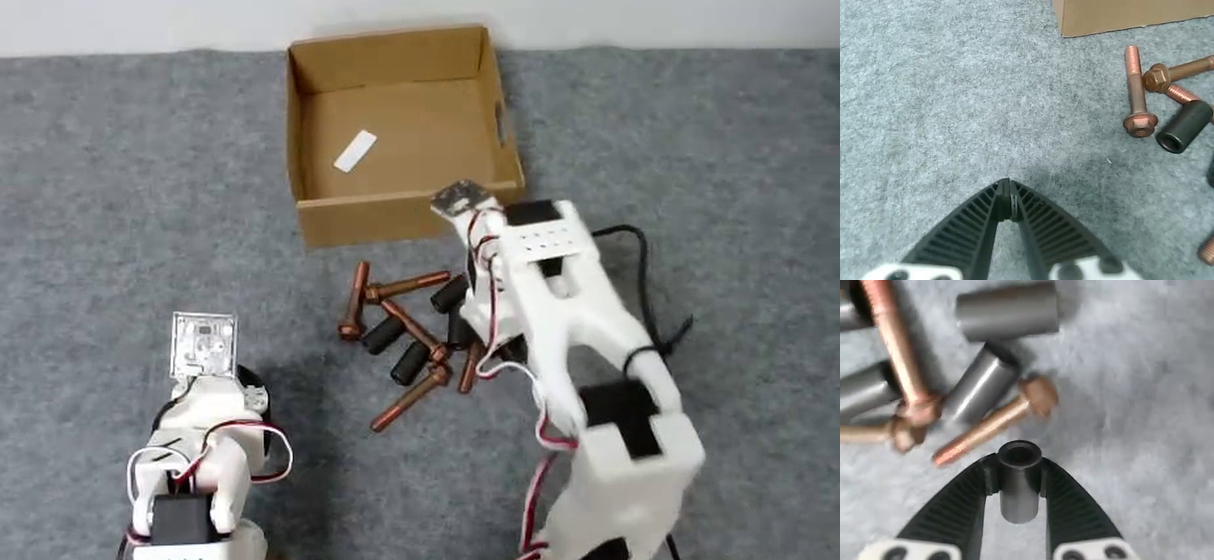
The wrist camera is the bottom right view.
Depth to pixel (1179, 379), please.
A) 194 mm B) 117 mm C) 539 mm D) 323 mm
B) 117 mm
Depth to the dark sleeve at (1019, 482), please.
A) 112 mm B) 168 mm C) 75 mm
A) 112 mm
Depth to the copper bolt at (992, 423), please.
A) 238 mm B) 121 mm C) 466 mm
B) 121 mm
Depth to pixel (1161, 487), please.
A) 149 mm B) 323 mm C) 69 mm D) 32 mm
A) 149 mm
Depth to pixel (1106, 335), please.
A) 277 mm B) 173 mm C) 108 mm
C) 108 mm
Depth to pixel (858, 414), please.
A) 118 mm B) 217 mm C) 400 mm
A) 118 mm
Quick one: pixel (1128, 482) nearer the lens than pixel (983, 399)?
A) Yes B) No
B) No
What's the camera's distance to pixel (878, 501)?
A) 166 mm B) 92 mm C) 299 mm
A) 166 mm
